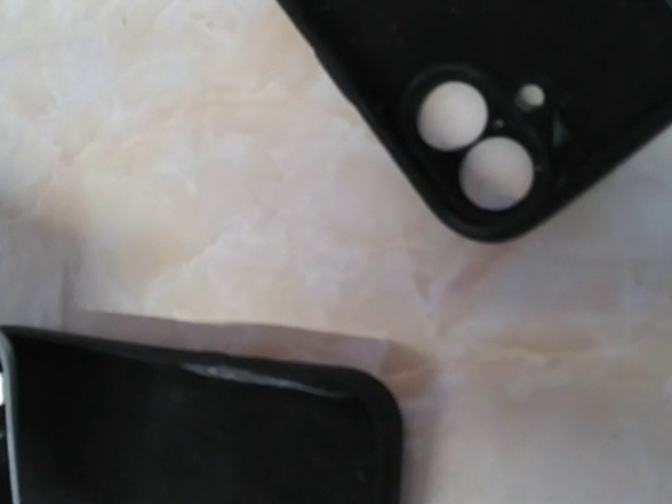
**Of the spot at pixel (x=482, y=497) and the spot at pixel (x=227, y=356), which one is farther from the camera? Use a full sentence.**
Of the spot at pixel (x=227, y=356) and the spot at pixel (x=482, y=497), the more distant from the viewpoint is the spot at pixel (x=227, y=356).

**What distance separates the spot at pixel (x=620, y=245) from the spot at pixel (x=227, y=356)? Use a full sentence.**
The straight-line distance between the spot at pixel (x=620, y=245) and the spot at pixel (x=227, y=356) is 10.1 centimetres.

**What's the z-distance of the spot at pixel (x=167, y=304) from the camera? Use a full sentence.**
The estimated depth of the spot at pixel (x=167, y=304) from the camera is 18.0 centimetres.

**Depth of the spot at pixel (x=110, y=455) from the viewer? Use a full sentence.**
In this image, the depth of the spot at pixel (x=110, y=455) is roughly 18.3 centimetres.

